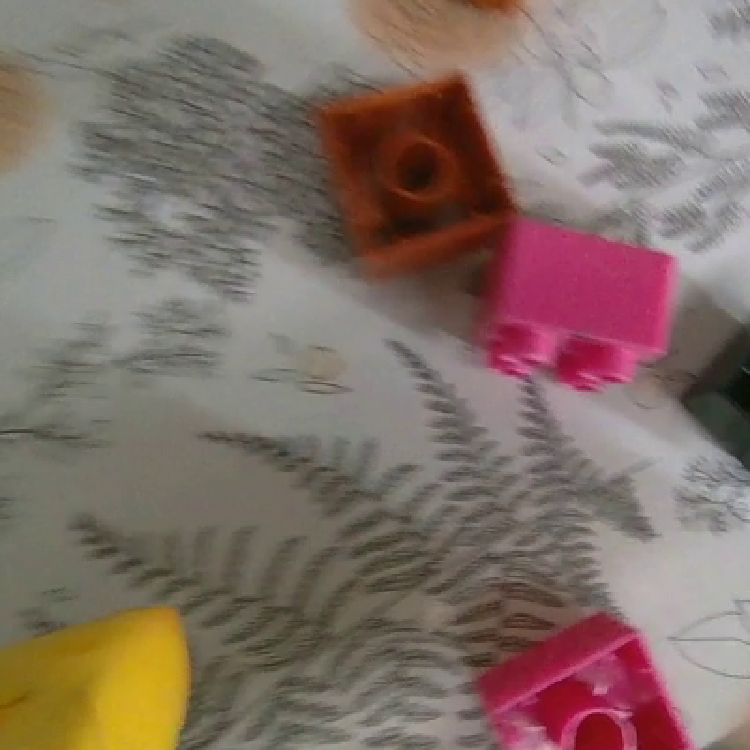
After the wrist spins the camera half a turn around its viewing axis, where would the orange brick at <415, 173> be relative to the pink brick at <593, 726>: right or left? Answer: right
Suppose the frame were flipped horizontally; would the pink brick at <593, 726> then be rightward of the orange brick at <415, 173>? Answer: no
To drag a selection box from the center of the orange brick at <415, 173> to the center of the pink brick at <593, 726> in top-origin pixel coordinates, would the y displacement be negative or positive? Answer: positive
